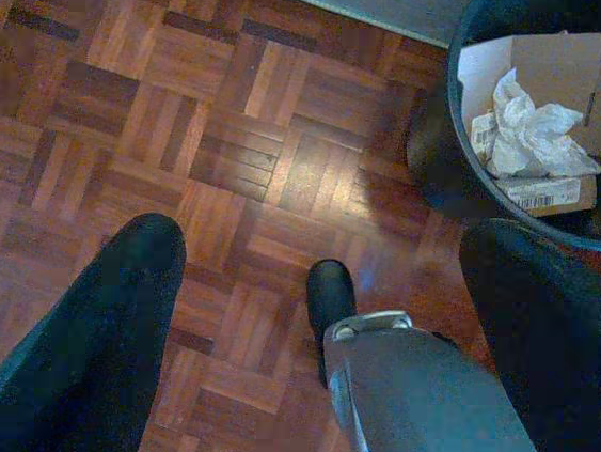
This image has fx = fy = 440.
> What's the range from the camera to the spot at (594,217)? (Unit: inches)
~20 inches
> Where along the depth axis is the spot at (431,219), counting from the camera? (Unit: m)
~0.65 metres
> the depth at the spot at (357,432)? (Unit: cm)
~25 centimetres
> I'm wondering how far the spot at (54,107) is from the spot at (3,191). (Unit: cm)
~15 centimetres
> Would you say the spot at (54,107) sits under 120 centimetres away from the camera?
yes
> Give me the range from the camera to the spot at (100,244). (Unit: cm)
~66 centimetres
